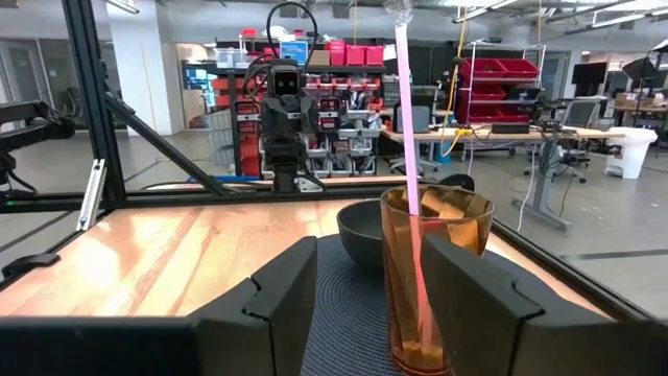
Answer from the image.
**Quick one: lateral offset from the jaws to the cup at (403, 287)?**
Right 4.6 cm.

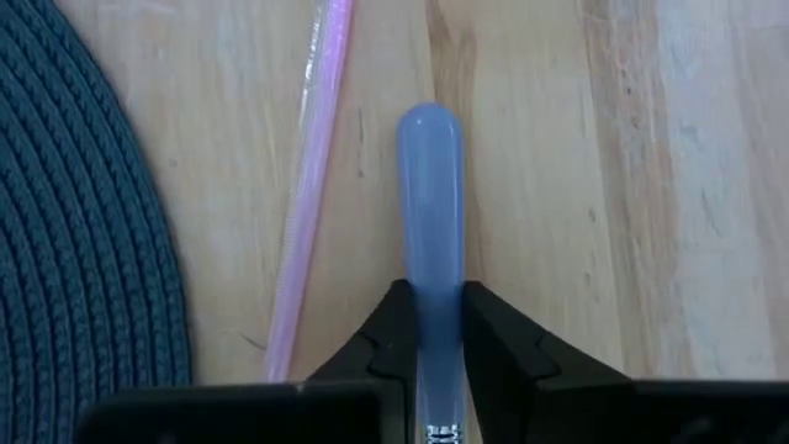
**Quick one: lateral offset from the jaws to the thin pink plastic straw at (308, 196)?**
Left 3.2 cm.

